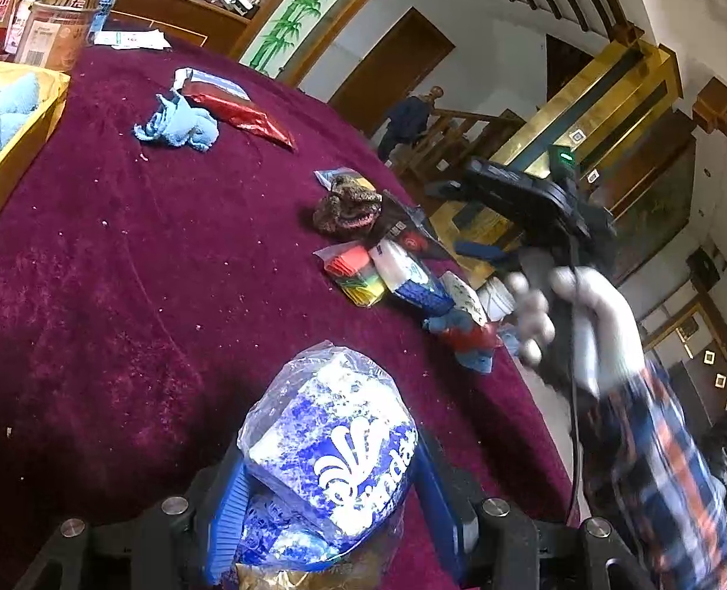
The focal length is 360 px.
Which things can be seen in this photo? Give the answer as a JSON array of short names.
["purple cloth-covered surface", "blue-and-white packet", "gripper jaws", "crumpled blue cloth", "red packet", "assorted small packets", "gloved hand", "black handheld device", "plaid sleeve", "person in the background", "wooden door", "stair railing"]
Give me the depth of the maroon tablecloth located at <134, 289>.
I'd say 0.151 meters.
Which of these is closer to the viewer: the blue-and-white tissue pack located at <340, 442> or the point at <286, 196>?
That's the blue-and-white tissue pack located at <340, 442>.
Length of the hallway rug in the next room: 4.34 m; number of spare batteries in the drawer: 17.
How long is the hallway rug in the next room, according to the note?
The hallway rug is 4.34 m long.
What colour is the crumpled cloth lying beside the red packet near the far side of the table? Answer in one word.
Blue
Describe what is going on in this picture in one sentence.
A gripper holds a plastic-wrapped packet over a cloth-covered surface scattered with small items, while a gloved hand at the right holds a black device.
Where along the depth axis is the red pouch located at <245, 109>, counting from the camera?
Estimated at 0.374 meters.
